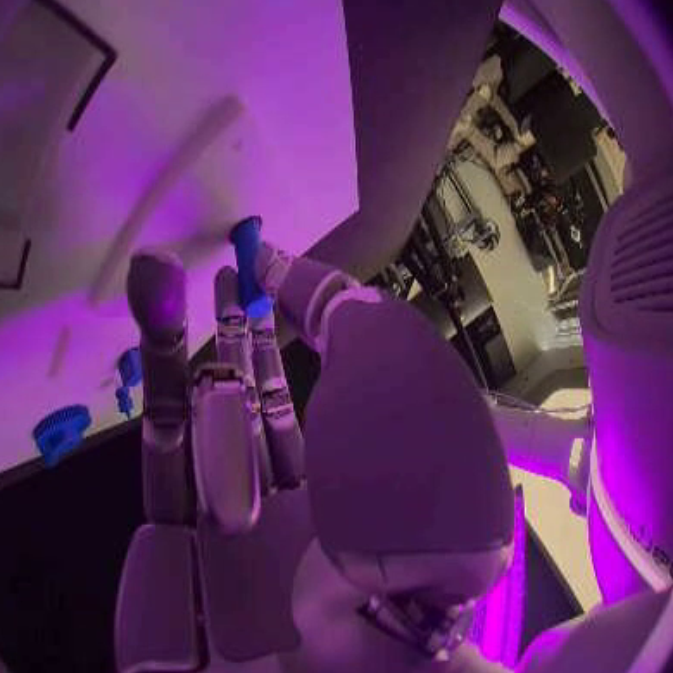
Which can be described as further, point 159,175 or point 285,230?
point 285,230

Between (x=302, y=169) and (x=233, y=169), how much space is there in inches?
1.97

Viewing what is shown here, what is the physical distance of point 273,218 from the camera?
15.2 centimetres

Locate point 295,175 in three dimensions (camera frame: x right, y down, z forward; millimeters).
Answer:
(-24, -82, 132)

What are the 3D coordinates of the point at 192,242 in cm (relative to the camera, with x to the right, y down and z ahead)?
(-7.8, -4.3, 10.9)

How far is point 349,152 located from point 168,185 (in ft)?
0.391

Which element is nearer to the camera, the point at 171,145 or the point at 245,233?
the point at 171,145

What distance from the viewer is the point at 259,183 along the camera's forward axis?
116 millimetres

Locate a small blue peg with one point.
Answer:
(247, 264)

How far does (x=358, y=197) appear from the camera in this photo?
21.2 cm

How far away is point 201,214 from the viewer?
9.9cm

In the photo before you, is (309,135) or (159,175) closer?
(159,175)

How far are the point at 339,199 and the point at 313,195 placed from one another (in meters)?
0.037

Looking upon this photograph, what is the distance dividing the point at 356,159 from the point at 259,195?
0.262 feet

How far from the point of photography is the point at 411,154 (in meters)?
0.197

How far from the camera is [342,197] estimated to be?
193mm

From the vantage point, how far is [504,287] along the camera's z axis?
264.4 centimetres

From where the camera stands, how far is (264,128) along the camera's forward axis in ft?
0.295
